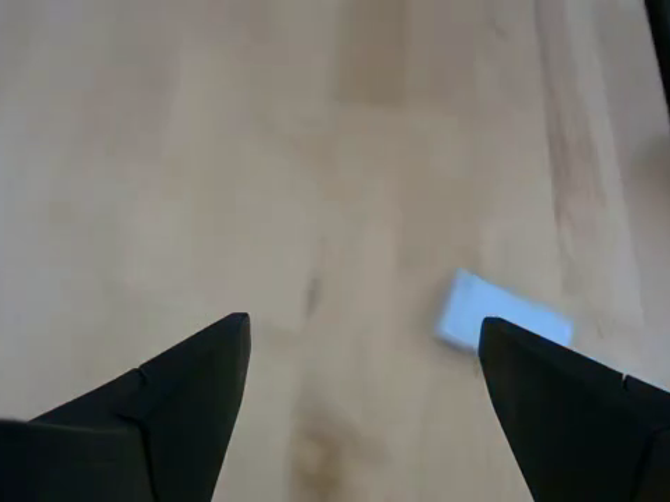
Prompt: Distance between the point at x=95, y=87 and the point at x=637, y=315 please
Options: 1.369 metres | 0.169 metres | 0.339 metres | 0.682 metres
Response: 0.339 metres

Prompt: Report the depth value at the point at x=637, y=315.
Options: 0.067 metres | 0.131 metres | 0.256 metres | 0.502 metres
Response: 0.256 metres

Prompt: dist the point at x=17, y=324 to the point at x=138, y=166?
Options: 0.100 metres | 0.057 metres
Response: 0.100 metres

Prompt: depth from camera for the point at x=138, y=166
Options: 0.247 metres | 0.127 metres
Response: 0.247 metres

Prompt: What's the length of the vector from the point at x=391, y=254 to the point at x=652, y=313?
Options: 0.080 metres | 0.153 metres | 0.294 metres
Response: 0.153 metres

